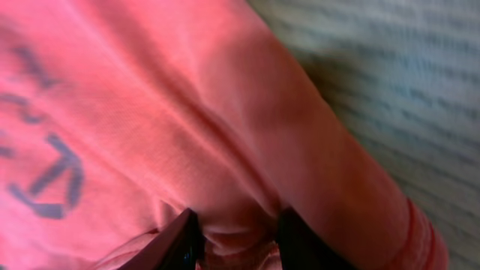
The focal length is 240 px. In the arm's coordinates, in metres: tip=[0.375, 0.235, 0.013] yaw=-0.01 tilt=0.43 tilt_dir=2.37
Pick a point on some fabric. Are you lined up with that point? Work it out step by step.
Fabric: at (167, 117)
Where the gripper would land: (244, 212)
Offset right in the picture ≈ -0.039 m
Offset up in the picture ≈ 0.040 m
Picture right, in the arm's axes = (cos(yaw), sin(yaw)) = (cos(-0.01), sin(-0.01)) = (1.000, -0.010)
Picture up, in the arm's axes = (-sin(yaw), cos(yaw)) = (0.010, 1.000)
Move = offset right · picture right + offset up · picture up = -0.039 · (1.000, -0.010) + 0.040 · (0.010, 1.000) = (-0.039, 0.040) m
New position = tip + move = (0.375, 0.235) + (-0.039, 0.040) = (0.336, 0.275) m
Length of the move = √((-0.039)² + 0.040²) = 0.056 m
Lined up (within 0.02 m)? 0.056 ≥ 0.02, so no
